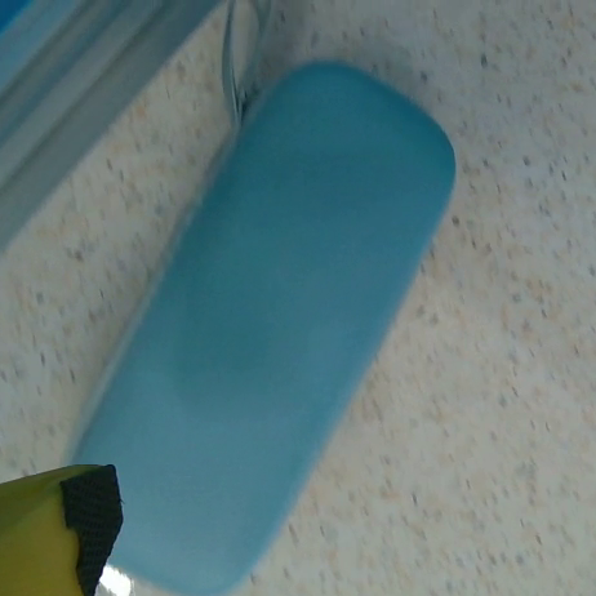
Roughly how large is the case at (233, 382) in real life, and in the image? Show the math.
True size: about 17.0 cm
Opposite edges: (137, 576), (383, 84)
Size in the image = sqrt((383 - 137)^2 + (576 - 84)^2) = 550 px
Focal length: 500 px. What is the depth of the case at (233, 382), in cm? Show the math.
Depth = focal length * true size / size in the image = 500 * 17.0 / 550 = 15.5 cm
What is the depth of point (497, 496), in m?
0.211
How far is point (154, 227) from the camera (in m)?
0.187
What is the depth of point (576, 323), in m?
0.214
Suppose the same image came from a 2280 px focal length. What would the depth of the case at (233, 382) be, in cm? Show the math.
Depth = focal length * true size / size in the image = 2280 * 17.0 / 550 = 70.5 cm
